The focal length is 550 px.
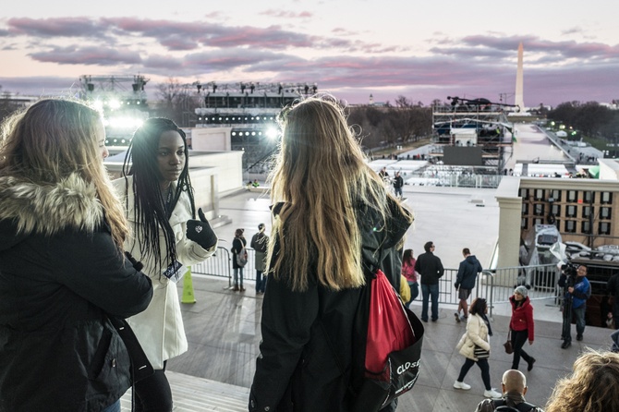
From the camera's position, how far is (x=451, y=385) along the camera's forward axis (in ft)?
23.8

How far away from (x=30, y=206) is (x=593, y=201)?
57.2 ft

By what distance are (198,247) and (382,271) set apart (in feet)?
3.78

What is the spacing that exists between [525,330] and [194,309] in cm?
615

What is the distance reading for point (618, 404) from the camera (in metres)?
2.01

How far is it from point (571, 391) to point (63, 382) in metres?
2.04

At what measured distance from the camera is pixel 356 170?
2.54 meters

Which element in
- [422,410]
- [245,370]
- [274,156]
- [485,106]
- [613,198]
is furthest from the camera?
[485,106]

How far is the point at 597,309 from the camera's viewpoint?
12945 millimetres

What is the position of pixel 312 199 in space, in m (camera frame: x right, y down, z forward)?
(0.01, -0.03, 2.44)

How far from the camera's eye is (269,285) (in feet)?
8.09

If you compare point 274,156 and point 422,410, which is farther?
point 422,410

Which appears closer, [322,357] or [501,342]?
[322,357]

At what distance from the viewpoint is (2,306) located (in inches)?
89.1

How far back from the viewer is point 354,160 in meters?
2.55

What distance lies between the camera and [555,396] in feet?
7.43

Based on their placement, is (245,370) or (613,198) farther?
(613,198)

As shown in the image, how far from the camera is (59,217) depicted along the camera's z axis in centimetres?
223

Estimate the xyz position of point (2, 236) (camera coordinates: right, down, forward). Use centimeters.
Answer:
(-123, 12, 220)

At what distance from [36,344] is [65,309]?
6.9 inches

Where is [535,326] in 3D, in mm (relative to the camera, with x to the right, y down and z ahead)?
(3997, 2134, 9758)

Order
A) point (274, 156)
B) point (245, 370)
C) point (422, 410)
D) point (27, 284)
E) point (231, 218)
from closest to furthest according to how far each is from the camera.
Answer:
point (27, 284)
point (274, 156)
point (422, 410)
point (245, 370)
point (231, 218)

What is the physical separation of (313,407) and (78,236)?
125 cm
